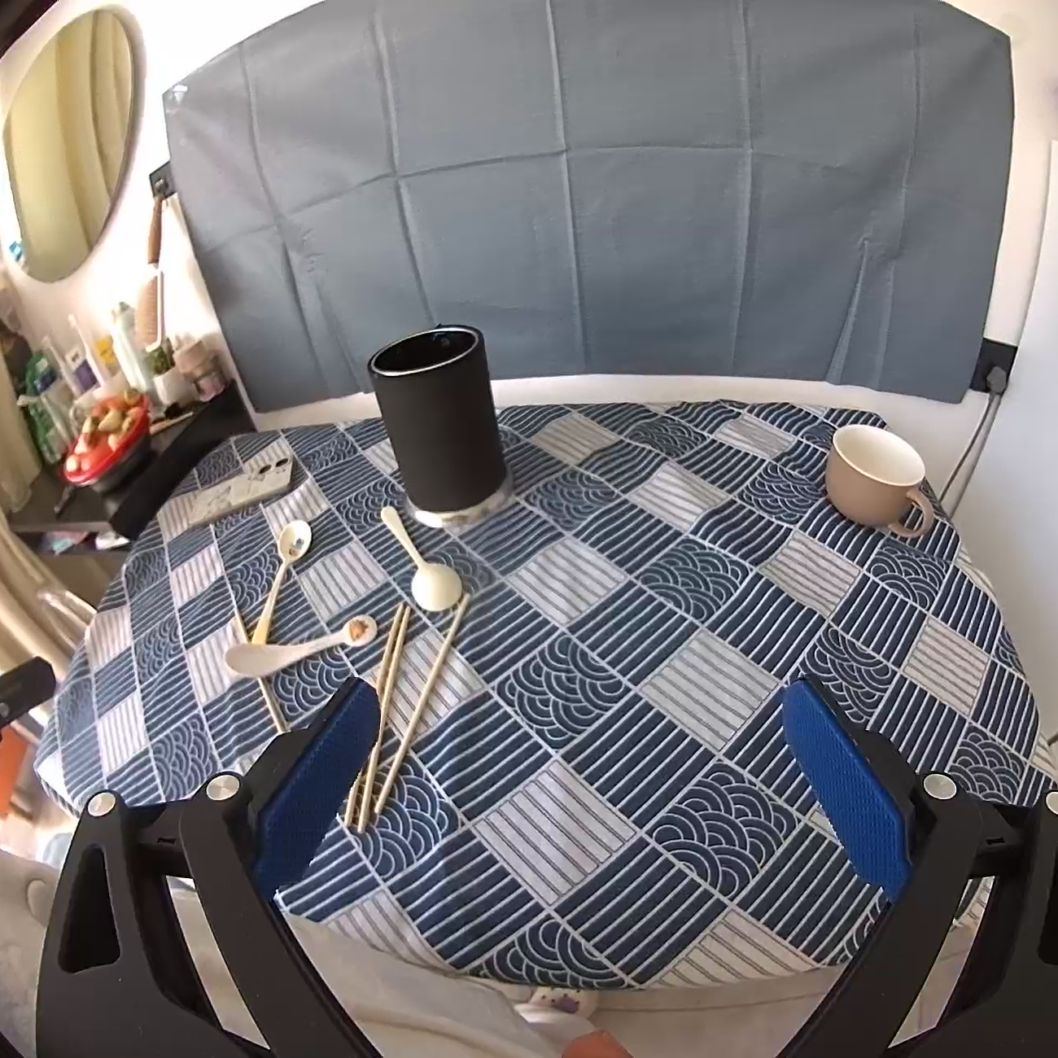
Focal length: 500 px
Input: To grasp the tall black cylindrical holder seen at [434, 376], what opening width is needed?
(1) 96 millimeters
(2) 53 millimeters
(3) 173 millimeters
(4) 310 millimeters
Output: (1) 96 millimeters
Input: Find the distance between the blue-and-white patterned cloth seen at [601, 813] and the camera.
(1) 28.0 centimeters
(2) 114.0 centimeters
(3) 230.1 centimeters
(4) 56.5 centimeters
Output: (1) 28.0 centimeters
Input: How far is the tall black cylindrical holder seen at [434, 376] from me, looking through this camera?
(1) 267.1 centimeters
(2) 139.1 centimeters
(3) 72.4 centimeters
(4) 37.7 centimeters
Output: (4) 37.7 centimeters
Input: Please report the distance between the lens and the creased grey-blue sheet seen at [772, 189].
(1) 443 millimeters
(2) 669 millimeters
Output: (1) 443 millimeters
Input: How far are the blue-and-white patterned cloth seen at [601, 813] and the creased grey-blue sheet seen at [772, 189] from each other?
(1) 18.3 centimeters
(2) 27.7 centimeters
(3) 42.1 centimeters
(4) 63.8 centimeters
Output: (4) 63.8 centimeters
